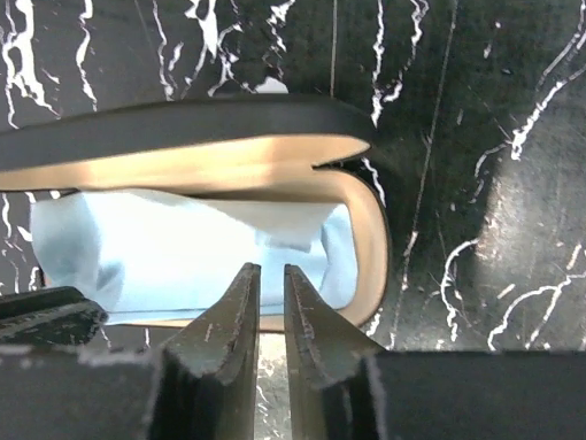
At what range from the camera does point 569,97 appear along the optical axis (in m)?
0.14

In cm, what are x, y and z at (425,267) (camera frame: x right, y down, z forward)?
(5.0, 1.8, 17.1)

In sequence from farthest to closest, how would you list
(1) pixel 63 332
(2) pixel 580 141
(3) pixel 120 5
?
(3) pixel 120 5 → (1) pixel 63 332 → (2) pixel 580 141

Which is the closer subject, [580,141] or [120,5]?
[580,141]

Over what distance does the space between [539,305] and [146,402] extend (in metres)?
0.16

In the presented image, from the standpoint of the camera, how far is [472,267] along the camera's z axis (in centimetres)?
16.5

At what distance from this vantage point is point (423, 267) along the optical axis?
171 millimetres

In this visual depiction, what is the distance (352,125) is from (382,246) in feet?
0.16

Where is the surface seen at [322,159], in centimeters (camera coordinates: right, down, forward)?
(1.0, -2.0, 15.1)

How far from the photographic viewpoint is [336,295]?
6.68 inches

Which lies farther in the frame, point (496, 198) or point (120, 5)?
point (120, 5)

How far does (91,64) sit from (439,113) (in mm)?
153

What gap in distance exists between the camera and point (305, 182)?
167 millimetres

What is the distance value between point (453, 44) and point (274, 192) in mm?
81

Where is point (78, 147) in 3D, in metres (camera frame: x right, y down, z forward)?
(-0.060, -0.020, 0.124)

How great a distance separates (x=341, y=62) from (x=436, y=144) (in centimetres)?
4.5

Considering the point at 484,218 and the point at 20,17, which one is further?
the point at 20,17

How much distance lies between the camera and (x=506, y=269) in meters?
0.16

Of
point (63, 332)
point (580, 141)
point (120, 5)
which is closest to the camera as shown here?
point (580, 141)

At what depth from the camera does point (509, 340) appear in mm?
166

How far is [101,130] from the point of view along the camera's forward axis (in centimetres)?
12.3

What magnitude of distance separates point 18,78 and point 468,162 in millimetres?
211

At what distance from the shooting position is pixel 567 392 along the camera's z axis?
0.03m
